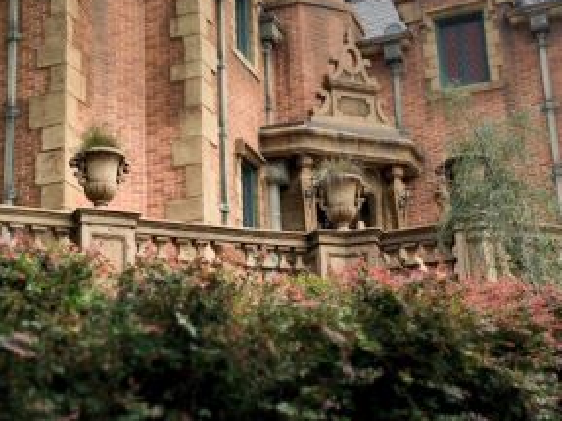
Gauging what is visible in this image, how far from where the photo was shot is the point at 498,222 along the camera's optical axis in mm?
15266

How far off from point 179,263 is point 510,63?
15.4 metres

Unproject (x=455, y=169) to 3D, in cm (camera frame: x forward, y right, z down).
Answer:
(1731, 284, -67)

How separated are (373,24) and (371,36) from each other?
4.28 ft

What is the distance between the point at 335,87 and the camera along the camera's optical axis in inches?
892

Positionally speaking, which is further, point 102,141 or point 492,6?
point 492,6

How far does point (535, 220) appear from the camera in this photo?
1592cm

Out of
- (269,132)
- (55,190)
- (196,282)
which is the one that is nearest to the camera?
(196,282)

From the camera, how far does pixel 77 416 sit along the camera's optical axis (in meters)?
7.38

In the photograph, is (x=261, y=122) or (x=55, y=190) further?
(x=261, y=122)

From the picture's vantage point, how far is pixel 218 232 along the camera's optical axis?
12.9m

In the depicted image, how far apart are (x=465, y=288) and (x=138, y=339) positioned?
11.8 ft

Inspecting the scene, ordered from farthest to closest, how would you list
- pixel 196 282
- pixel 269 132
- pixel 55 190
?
1. pixel 269 132
2. pixel 55 190
3. pixel 196 282

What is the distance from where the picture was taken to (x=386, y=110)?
80.9ft

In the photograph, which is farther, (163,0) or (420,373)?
(163,0)

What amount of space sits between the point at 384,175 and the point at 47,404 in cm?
1559

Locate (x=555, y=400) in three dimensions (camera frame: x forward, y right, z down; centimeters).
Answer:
(980, 252, 175)

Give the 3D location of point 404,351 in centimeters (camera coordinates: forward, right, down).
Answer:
(929, 108, 125)

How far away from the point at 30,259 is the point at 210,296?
163cm

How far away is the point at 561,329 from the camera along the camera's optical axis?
10894 mm

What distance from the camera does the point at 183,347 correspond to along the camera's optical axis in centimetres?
831

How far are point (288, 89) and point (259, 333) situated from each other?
1518 centimetres

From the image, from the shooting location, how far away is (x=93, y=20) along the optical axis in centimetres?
1819
